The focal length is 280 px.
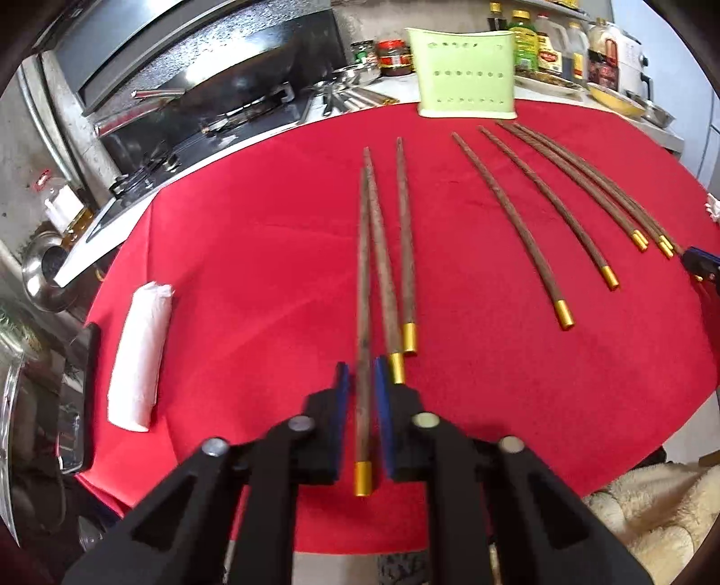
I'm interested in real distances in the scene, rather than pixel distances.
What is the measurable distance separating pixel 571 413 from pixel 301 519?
0.135 m

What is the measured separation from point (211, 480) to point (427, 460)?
0.190 ft

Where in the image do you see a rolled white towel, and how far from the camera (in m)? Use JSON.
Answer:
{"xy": [140, 356], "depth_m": 0.142}

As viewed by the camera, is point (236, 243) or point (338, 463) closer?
point (338, 463)

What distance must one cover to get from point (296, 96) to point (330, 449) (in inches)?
30.28

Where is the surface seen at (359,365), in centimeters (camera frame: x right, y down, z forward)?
(0.0, 3.0, 13.5)

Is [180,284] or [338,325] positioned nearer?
[338,325]

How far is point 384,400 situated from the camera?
0.311ft

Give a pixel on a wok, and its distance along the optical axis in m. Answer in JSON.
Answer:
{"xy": [216, 89], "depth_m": 0.363}

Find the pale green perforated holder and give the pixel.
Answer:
[466, 71]

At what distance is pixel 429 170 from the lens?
22.4 cm

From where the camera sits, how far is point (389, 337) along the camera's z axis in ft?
0.446

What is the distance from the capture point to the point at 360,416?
0.393 ft

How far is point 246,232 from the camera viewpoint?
22.8 cm

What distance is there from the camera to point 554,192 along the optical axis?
0.587ft

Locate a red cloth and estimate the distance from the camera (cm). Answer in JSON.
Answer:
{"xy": [252, 270], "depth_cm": 19.5}

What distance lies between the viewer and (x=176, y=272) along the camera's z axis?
0.224 m

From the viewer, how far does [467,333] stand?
133mm

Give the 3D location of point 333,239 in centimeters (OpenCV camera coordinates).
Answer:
(-1.9, -4.5, 19.4)

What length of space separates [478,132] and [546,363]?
0.278 m

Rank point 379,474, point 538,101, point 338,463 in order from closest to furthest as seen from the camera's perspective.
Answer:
point 338,463 < point 379,474 < point 538,101
